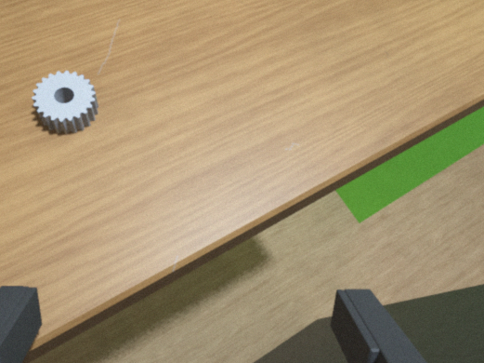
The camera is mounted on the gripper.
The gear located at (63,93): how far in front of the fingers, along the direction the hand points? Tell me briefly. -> About 6.6 cm.
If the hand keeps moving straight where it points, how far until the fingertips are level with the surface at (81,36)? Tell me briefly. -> Approximately 9.5 cm.
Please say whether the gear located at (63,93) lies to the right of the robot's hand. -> Nope.
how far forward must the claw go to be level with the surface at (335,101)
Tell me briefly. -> Close to 8.4 cm.
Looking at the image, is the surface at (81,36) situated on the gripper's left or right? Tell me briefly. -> Easy: left.
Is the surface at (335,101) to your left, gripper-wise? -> Nope.
